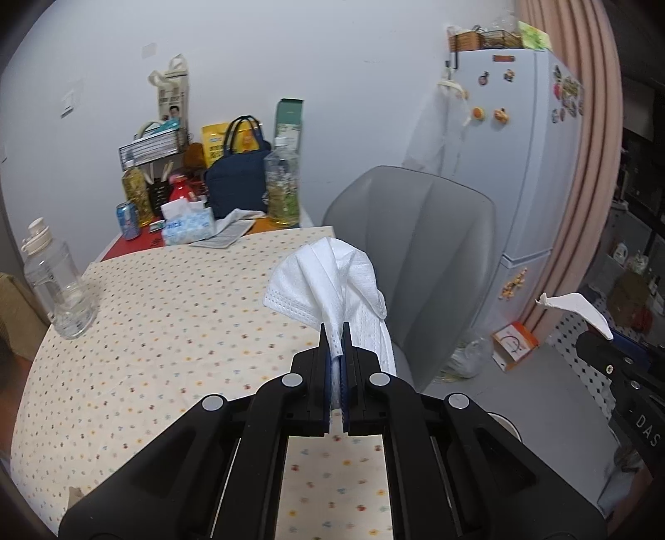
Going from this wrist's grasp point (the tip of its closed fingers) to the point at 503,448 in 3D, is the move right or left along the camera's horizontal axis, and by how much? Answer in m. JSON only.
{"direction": "right", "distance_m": 0.046}

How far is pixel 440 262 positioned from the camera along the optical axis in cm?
56.5

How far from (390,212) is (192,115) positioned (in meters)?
0.84

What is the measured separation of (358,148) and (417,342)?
0.83 m

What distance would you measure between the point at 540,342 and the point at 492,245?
1190 millimetres

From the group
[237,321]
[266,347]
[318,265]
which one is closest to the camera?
[318,265]

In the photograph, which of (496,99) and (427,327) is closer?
(427,327)

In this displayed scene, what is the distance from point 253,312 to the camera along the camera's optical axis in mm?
396

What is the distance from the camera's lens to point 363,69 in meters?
0.83

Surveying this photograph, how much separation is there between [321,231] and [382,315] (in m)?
0.49

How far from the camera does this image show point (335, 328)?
0.376 ft

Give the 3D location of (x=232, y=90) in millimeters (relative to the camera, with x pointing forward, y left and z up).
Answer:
(758, 384, 674)

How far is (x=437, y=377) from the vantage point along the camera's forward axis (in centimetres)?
103.4

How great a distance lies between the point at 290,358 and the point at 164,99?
3.132 ft

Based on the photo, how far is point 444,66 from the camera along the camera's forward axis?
850 millimetres

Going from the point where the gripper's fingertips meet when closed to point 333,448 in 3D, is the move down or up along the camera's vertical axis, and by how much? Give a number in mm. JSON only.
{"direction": "down", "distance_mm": 160}

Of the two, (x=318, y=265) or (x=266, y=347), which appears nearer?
(x=318, y=265)

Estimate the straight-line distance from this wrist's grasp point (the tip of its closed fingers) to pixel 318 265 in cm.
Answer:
3.6

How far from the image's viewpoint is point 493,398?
0.92m

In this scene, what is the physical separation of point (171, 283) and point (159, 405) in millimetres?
277

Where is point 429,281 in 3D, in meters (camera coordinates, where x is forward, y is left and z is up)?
(0.596, -0.237, -0.036)

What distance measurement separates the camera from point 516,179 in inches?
28.93

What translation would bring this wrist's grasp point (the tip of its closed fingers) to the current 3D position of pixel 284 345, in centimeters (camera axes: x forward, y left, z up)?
(21.3, 6.7, -7.7)

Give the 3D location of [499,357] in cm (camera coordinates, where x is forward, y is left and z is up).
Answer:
(108.4, -88.7, -48.4)

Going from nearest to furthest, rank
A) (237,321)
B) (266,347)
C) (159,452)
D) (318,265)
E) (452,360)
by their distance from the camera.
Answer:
(159,452), (318,265), (266,347), (237,321), (452,360)

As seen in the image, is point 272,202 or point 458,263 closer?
point 458,263

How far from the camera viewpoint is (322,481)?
18.9 centimetres
